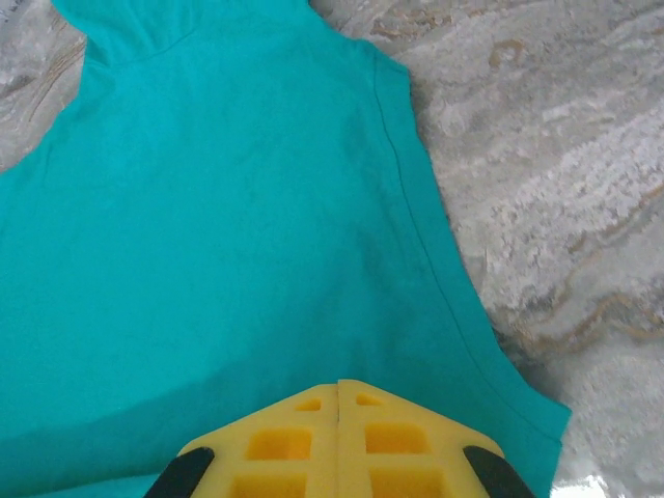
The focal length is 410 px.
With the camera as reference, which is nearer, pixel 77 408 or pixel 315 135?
pixel 315 135

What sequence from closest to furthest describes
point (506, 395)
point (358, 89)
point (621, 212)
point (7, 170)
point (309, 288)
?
point (621, 212) < point (506, 395) < point (358, 89) < point (309, 288) < point (7, 170)

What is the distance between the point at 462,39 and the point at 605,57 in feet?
0.199

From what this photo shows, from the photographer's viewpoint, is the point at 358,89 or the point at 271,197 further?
the point at 271,197

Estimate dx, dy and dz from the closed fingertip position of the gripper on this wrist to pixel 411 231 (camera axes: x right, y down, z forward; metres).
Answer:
(0.038, -0.044, 0.110)

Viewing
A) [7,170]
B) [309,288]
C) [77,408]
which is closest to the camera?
[309,288]

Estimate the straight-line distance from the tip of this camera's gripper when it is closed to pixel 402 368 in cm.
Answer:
12.5

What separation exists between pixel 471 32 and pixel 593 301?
134 mm

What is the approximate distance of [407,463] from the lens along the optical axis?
0.198 feet

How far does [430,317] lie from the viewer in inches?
8.01

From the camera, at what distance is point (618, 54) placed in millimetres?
165

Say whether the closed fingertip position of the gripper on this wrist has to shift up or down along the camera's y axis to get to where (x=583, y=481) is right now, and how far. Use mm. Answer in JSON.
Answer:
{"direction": "down", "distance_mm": 68}

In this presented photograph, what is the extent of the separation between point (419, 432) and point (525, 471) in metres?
0.155

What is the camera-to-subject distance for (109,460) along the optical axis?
316 mm

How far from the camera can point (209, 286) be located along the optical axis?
0.869ft

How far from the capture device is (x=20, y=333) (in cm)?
37.3

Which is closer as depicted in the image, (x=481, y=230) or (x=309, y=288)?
(x=481, y=230)

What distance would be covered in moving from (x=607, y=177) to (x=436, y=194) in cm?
7.2

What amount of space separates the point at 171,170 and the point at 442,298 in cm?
19.6

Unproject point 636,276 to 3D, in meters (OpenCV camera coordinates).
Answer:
(0.125, 0.011, 0.166)

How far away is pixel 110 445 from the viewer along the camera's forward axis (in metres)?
0.316

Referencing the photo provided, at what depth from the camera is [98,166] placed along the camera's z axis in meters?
0.311

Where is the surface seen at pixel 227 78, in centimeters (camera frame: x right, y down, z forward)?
(-6.5, -10.6, 24.9)

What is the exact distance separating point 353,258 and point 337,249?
0.034ft

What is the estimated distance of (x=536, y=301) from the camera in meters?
0.183

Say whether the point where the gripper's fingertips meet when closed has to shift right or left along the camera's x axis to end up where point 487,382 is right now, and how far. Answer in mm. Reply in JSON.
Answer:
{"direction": "right", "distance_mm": 72}

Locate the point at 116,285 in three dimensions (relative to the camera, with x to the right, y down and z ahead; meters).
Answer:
(-0.165, 0.028, 0.307)
